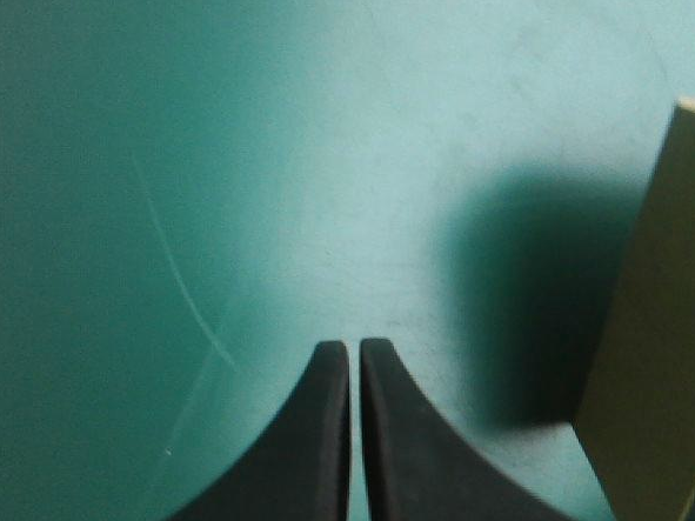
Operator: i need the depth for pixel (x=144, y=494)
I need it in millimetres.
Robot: 269mm
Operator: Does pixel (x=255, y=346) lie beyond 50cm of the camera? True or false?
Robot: False
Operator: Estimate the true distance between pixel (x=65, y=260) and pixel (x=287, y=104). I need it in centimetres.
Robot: 12.8cm
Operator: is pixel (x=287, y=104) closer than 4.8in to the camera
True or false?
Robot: False
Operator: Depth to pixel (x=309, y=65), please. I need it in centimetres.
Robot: 29.3cm
